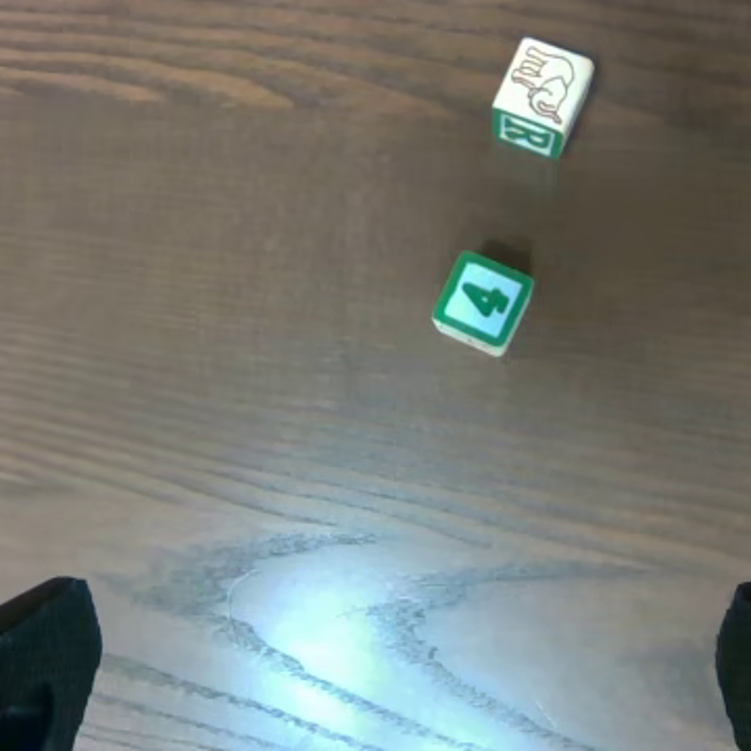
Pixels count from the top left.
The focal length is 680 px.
Which of the green block near (x=518, y=132) and the green-marked cube near (x=487, y=293) is closer to the fingertips of the robot arm?
Options: the green block | the green-marked cube
=> the green-marked cube
